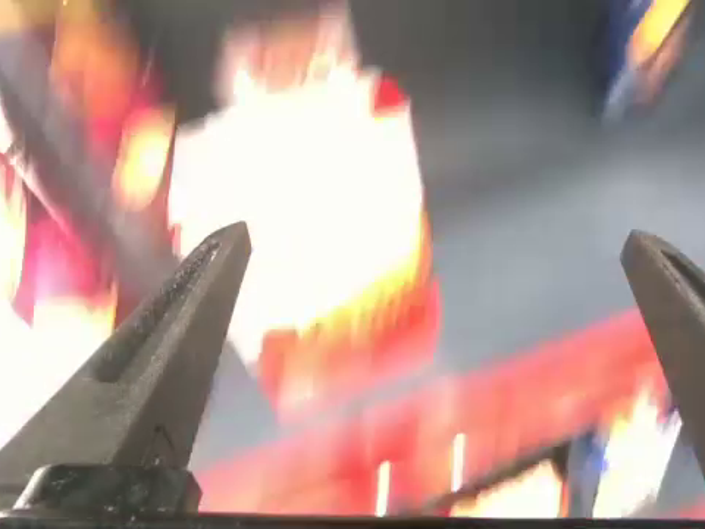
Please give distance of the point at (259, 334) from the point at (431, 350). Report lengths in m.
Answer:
Straight line: 0.106 m.
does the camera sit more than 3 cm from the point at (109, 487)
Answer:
Yes.
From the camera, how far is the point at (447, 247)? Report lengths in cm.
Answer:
It's about 35.5 cm away.
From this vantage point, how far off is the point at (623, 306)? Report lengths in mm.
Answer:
283 mm, roughly.
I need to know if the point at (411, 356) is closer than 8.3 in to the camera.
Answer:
No.
